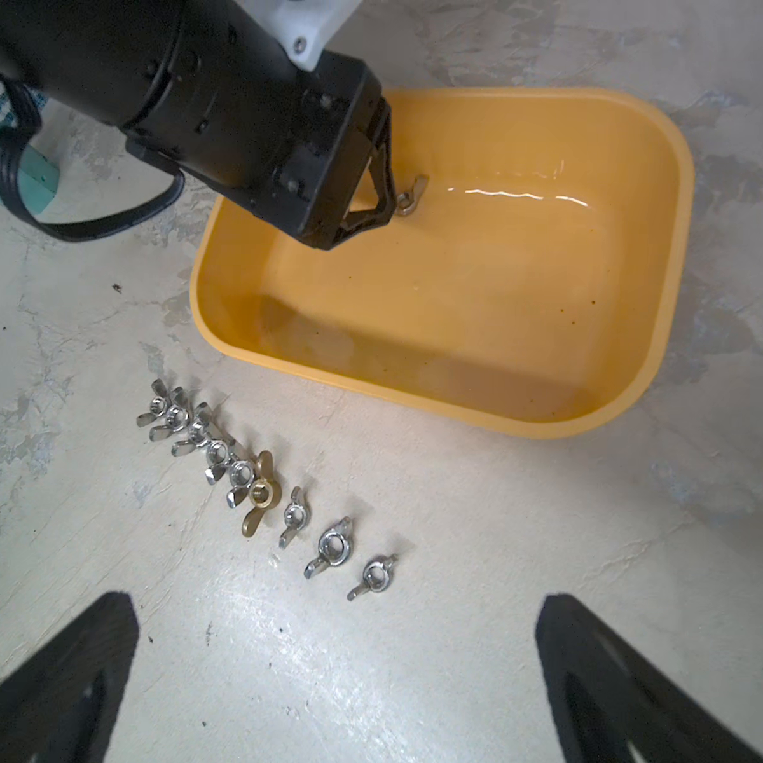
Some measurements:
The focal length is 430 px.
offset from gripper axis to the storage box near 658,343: right by 13.2 centimetres and up by 2.1 centimetres
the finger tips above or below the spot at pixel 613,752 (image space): above
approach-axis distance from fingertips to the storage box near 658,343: 10.2 centimetres
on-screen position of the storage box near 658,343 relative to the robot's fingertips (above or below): above
